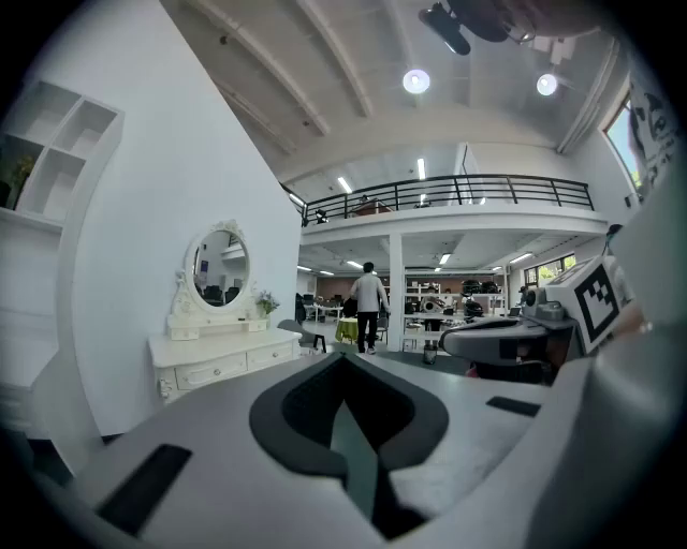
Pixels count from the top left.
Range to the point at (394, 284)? approx. 3.00 m
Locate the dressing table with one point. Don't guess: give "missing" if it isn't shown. (220, 362)
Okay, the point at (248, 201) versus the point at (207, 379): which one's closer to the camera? the point at (207, 379)
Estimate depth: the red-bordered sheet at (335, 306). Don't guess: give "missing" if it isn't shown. missing
